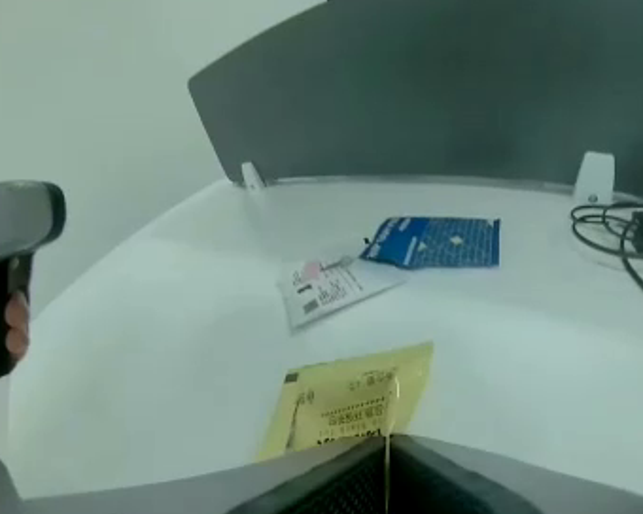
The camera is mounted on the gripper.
1. So how far away from us is the spot at (244, 231) in this picture, in cm?
43.8
2. Do you think the spot at (577, 184) or the spot at (318, 112) is closer to the camera?
spot at (577, 184)
3. Tell me which of the spot at (354, 257) and the spot at (553, 454) sits nearer to the lens.
spot at (553, 454)
4. Say the depth of the spot at (498, 229). (in cm)
23.6
5. What distance separates the spot at (577, 184) from the spot at (553, 454), in cm?
28.6
6. camera to the spot at (628, 163) distance pls
(in cm)
18.6
